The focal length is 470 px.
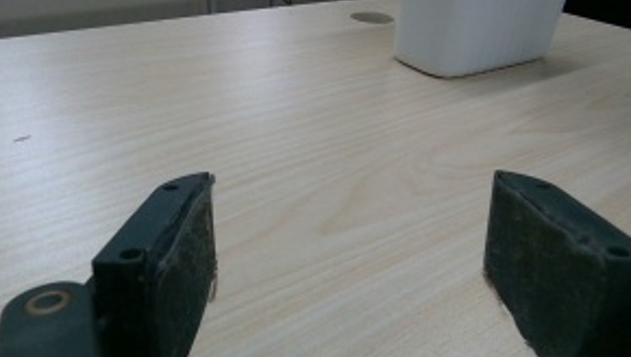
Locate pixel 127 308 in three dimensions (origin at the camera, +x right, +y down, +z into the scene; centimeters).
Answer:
(-2.7, 1.9, 6.8)

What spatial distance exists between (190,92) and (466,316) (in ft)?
0.755

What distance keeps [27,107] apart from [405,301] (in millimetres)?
253

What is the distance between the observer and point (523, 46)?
38.9 centimetres

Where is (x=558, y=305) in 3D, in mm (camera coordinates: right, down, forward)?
(40, 21, 77)

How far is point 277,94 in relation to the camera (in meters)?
0.324

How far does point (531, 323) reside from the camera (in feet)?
0.280

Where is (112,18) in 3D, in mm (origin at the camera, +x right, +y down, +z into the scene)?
(-637, -501, 1463)

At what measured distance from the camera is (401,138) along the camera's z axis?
0.281 meters

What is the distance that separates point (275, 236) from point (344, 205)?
1.53 inches

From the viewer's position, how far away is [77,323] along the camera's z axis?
0.061 m

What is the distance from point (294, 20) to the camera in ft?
1.619

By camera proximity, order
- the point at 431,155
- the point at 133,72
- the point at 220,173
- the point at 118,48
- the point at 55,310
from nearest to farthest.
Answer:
the point at 55,310 → the point at 220,173 → the point at 431,155 → the point at 133,72 → the point at 118,48

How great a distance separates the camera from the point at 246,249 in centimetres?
19.2

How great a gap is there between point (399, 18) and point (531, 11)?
0.345ft

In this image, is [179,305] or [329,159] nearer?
[179,305]

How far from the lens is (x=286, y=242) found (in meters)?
0.197

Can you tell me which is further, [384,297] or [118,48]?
[118,48]

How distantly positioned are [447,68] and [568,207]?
29.5 cm

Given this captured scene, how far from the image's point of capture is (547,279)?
0.264 ft

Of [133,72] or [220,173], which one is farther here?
[133,72]

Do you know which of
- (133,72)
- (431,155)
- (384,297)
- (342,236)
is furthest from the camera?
(133,72)

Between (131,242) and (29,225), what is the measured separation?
15.4 cm
